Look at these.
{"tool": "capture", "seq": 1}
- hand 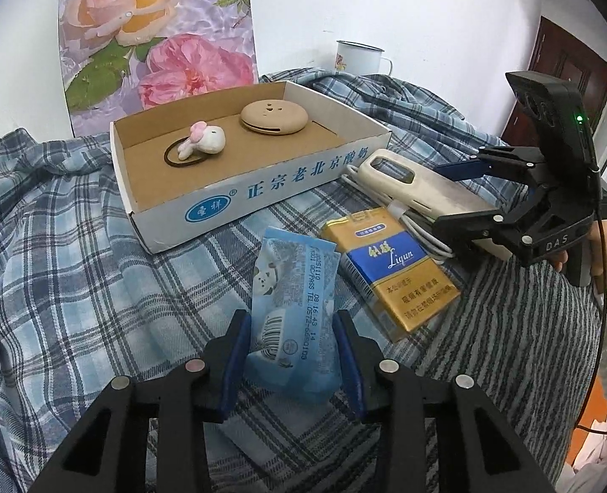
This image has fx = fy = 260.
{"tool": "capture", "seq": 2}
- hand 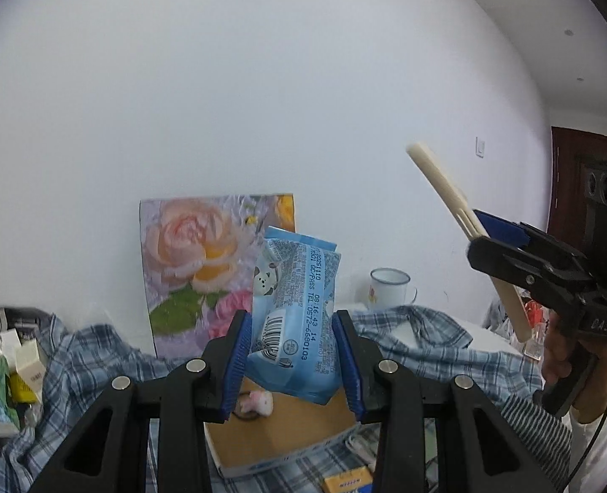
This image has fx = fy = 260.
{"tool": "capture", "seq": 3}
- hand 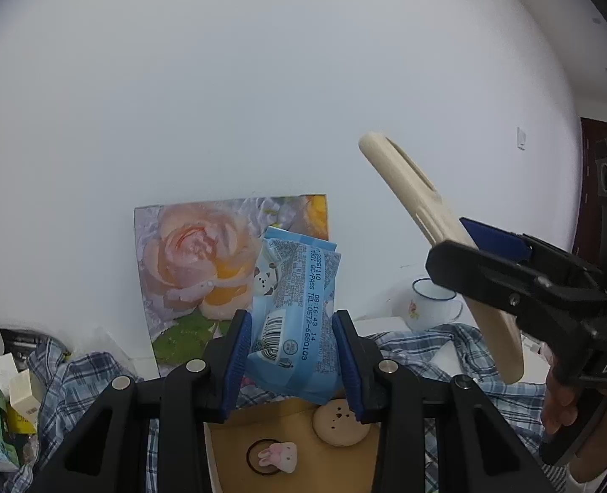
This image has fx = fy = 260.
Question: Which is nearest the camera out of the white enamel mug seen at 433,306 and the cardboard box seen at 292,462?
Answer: The cardboard box.

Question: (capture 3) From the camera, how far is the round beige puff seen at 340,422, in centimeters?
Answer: 29.6 cm.

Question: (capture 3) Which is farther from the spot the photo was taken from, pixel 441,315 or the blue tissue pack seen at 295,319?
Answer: Pixel 441,315.

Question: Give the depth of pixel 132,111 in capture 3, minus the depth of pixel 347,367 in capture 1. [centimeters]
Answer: 21.0 cm.

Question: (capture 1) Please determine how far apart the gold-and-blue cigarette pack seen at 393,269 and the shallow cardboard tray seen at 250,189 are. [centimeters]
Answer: 10.4 cm.

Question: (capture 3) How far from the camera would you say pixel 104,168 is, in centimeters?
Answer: 30.1 cm.

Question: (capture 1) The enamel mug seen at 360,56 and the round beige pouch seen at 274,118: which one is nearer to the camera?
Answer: The round beige pouch.

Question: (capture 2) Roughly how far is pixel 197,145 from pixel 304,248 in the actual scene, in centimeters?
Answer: 43.1 cm.

